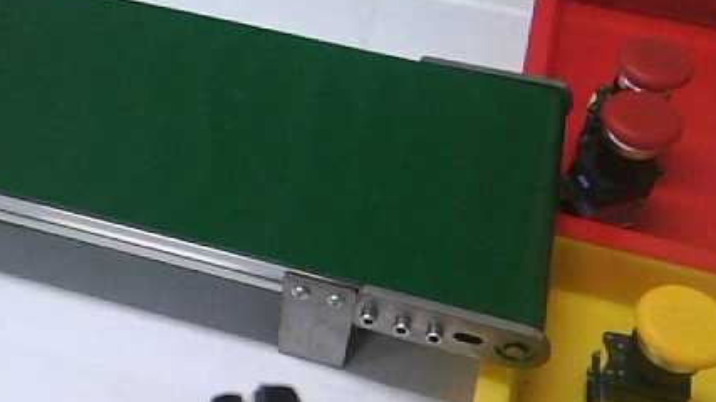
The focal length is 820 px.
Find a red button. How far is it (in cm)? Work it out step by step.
Location: (656, 64)
Opposite edges: (619, 64), (691, 64)
Size in the image = 691 - 619 = 72 px
Actual size: about 3.6 cm
Distance from the camera = focal length * actual size / size in the image = 820 * 3.6 / 72 = 41.0 cm
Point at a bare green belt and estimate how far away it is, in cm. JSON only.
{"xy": [208, 144], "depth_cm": 39.9}
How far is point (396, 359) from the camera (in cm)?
40.8
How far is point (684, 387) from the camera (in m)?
0.347
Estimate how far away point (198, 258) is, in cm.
36.7
